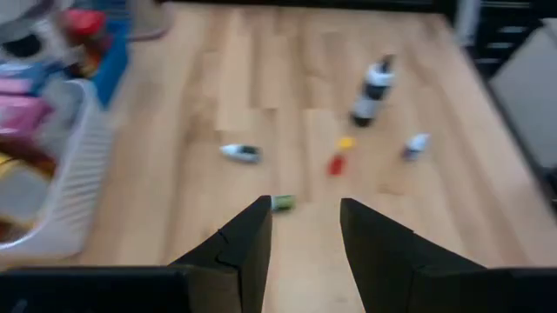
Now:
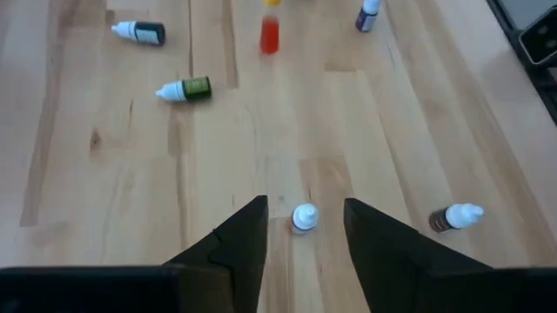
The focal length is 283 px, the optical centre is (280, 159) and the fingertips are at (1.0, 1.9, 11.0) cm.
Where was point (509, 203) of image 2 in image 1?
out of view
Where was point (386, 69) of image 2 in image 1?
[427, 194]
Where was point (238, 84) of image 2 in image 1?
[310, 199]
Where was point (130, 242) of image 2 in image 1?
out of view
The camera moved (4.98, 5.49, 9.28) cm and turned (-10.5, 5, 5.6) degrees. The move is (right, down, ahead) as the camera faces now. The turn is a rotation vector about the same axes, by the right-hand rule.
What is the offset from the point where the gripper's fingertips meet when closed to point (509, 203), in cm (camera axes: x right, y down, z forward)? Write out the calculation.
Match in image 1: out of view, so can't triangulate
Estimated depth: about 25.0 cm
Right of the camera: about 20.5 cm
Down from the camera: about 3.9 cm
From the fingertips = (right, down, depth) - fingertips = (20.5, 3.9, 25.0) - (1.0, 1.9, 11.0) = (19.5, 2.0, 14.0) cm
Between the fingers? no
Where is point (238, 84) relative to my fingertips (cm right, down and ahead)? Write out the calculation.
Match in image 1: (310, 199)
Lens distortion: small
Without the rotation = (310, 199) rotated by (10.5, -5, -5.6) degrees = (286, 145)
Shift in y = 145 - 84 = 61 px
Pixels from centre = 145 - 159 = -14 px
Depth = (focal length * move down - pixels from centre * move ahead) / shift = (283 * 5.49 - (-14) * 9.28) / 61 = (1553.67 - (-129.92)) / 61 = 1683.59 / 61 = 27.6 cm
Right of the camera = (x - centre x) * depth / focal length = (238 - 280) * 27.6 / 283 = -4.1 cm
Down from the camera = (y - centre y) * depth / focal length = (84 - 159) * 27.6 / 283 = -7.3 cm
From the fingertips = (right, down, depth) - fingertips = (-4.1, -7.3, 27.6) - (1.0, 1.9, 11.0) = (-5.1, -9.2, 16.6) cm
Between the fingers? no
